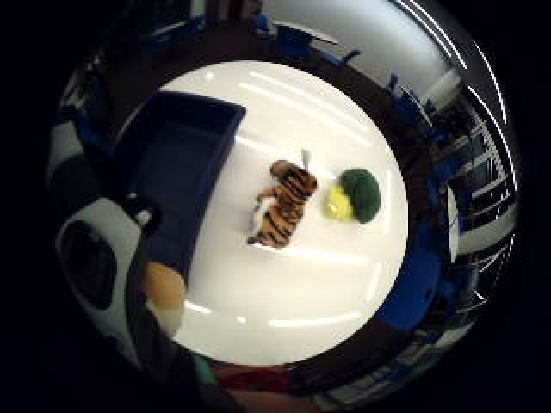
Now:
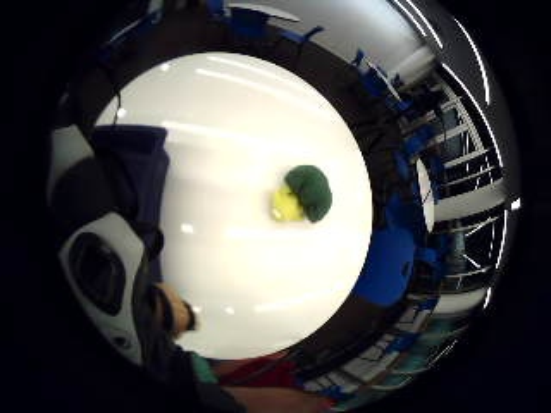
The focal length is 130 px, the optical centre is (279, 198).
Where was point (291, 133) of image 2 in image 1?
[343, 142]
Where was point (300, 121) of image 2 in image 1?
[350, 133]
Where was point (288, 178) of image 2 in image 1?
[343, 177]
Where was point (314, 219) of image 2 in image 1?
[363, 220]
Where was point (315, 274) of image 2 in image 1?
[354, 281]
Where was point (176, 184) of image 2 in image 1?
[238, 164]
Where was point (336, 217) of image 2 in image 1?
[378, 226]
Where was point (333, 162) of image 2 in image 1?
[377, 174]
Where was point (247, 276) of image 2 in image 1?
[289, 269]
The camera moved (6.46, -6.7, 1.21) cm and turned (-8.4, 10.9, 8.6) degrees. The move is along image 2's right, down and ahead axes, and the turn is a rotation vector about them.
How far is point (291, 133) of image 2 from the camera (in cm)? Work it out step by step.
Match in image 1: (343, 142)
Lens distortion: too large to triangulate
Depth by eye ≈ 35.4 cm
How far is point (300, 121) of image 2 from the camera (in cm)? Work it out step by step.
Match in image 1: (350, 133)
Lens distortion: too large to triangulate
Depth by eye ≈ 37.2 cm
